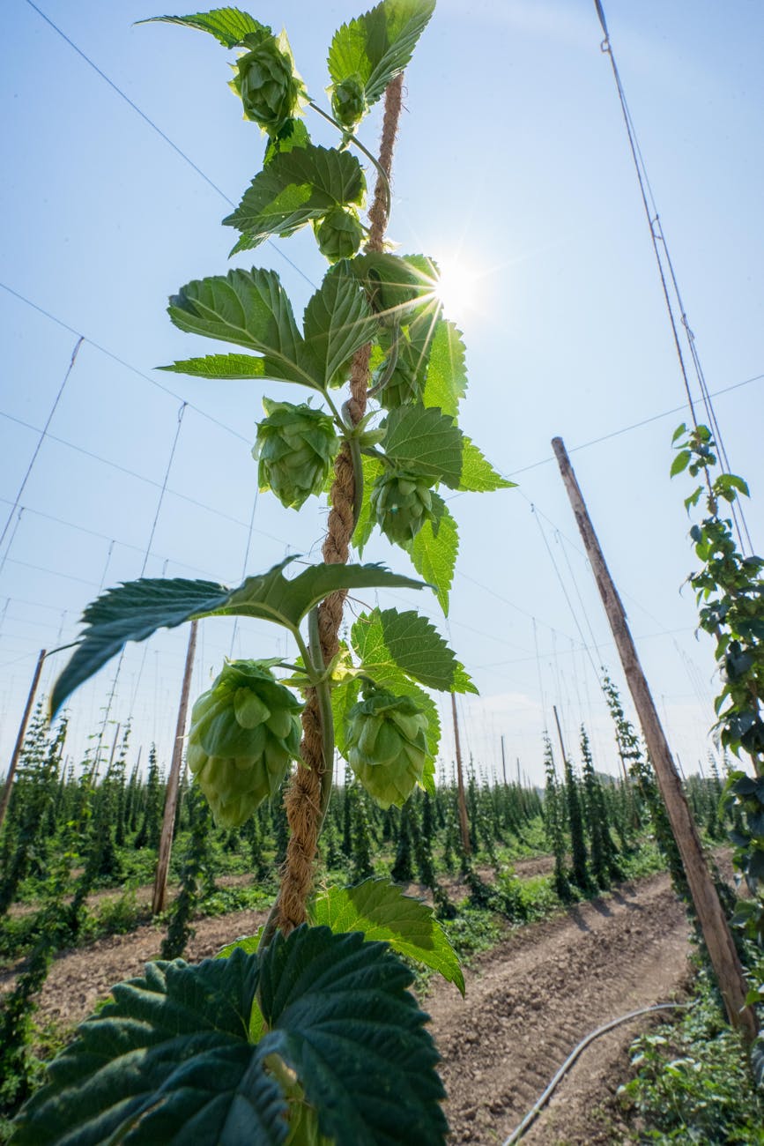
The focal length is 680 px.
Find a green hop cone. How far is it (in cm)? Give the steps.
Pixel: (243, 740)
Endpoints: (226, 826), (256, 661)
Apparent size = sqrt((256 - 226)^2 + (826 - 661)^2) = 168 px
True size ≈ 6.0 cm
Distance from the camera = focal length * true size / apparent size = 680 * 6.0 / 168 = 24.3 cm
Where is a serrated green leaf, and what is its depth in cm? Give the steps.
Pixel: (205, 602)
Endpoints: (81, 640), (419, 581)
Apparent size = sqrt((419 - 81)^2 + (640 - 581)^2) = 343 px
True size ≈ 10.7 cm
Distance from the camera = focal length * true size / apparent size = 680 * 10.7 / 343 = 21.2 cm
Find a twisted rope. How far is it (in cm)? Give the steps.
Pixel: (332, 603)
Endpoints: (285, 933), (401, 73)
Apparent size = sqrt((401 - 285)^2 + (933 - 73)^2) = 868 px
True size ≈ 35.8 cm
Distance from the camera = focal length * true size / apparent size = 680 * 35.8 / 868 = 28.0 cm
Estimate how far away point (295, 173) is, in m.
0.338
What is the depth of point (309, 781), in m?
0.275
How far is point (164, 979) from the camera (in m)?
0.230
